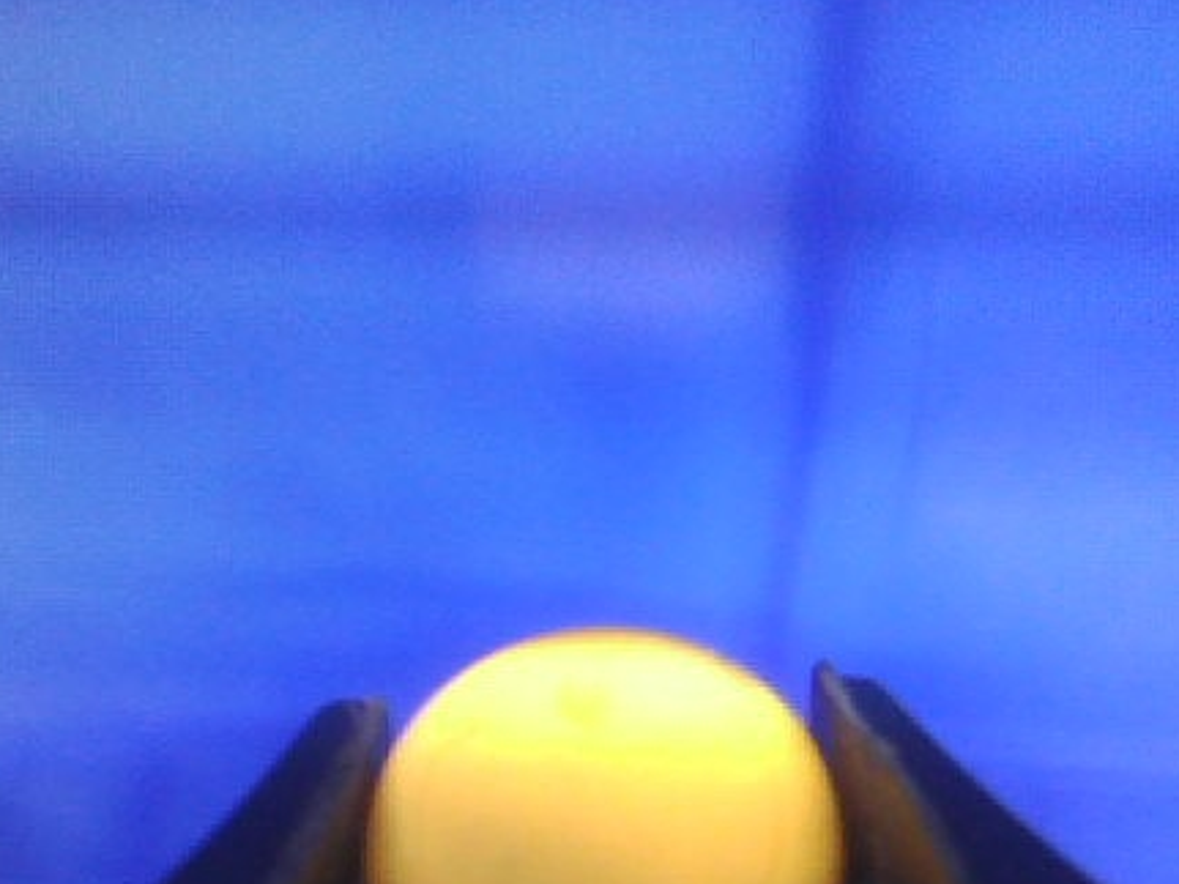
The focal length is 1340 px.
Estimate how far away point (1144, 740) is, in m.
0.194
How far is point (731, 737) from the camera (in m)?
0.106
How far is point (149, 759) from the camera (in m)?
0.207
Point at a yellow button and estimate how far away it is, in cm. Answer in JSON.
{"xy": [603, 858], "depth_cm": 10.0}
